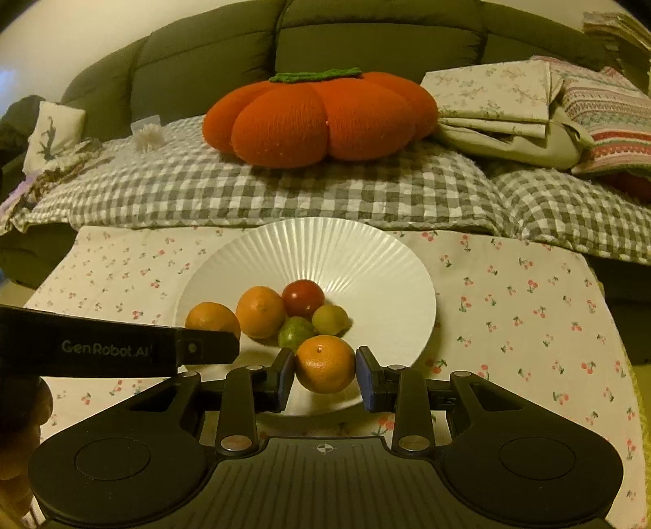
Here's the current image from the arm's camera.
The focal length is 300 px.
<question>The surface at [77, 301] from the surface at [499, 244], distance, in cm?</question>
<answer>Approximately 53.2 cm</answer>
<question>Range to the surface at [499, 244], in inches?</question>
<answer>Approximately 11.7 in</answer>
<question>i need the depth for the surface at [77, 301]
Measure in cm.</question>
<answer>Approximately 30.6 cm</answer>
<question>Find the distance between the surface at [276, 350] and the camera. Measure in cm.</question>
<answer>Approximately 23.5 cm</answer>
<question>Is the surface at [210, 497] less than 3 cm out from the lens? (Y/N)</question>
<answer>N</answer>
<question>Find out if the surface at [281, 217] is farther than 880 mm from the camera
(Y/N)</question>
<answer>N</answer>
